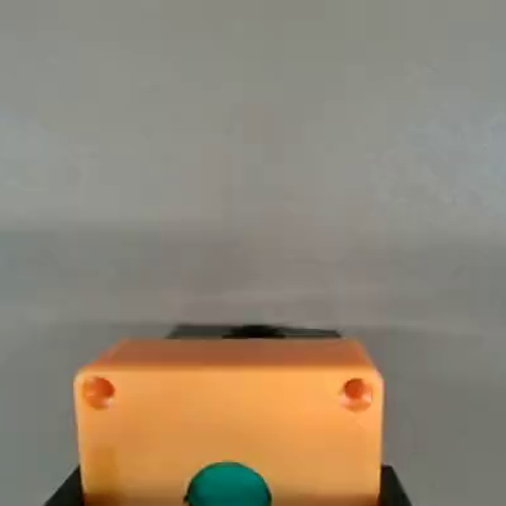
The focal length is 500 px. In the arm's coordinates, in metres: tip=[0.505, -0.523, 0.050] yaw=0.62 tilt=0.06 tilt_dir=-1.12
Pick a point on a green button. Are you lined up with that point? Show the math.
Green button: pixel (227, 495)
Going straight down, the gripper lands at: (239, 476)
Error right in the picture: about -0.001 m
Error up in the picture: about 0.008 m (measured parallel to the ground, though from here the point appears below the landing spot)
Picture right, in the arm's axes = (cos(yaw), sin(yaw)) = (cos(0.62), sin(0.62)) = (0.814, 0.581)
Picture up, in the arm's axes = (-sin(yaw), cos(yaw)) = (-0.581, 0.814)
Move = error right * picture right + error up * picture up = -0.001 * (0.814, 0.581) + 0.008 * (-0.581, 0.814) = (-0.005, 0.006) m
Goal = tip + move = (0.505, -0.523) + (-0.005, 0.006) = (0.500, -0.517) m
Length of the move = sqrt((-0.005)^2 + 0.006^2) = 0.008 m
Lined up (within 0.02 m)? 0.008 < 0.02, so yes
